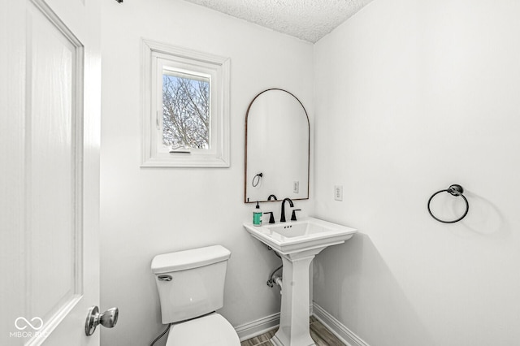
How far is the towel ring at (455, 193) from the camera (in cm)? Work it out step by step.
Edge pixels: (426, 205), (469, 205)
Physical size ~ 20.6 cm
Size in the image = 469 - 426 = 43 px
Focal length ~ 240 px
Depth = focal length * physical size / size in the image = 240 * 20.6 / 43 = 115.0 cm
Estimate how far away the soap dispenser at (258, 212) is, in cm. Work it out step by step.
Edge pixels: (257, 201), (257, 226)
Physical size ~ 17.8 cm
Size in the image = 226 - 201 = 25 px
Depth = focal length * physical size / size in the image = 240 * 17.8 / 25 = 170.9 cm
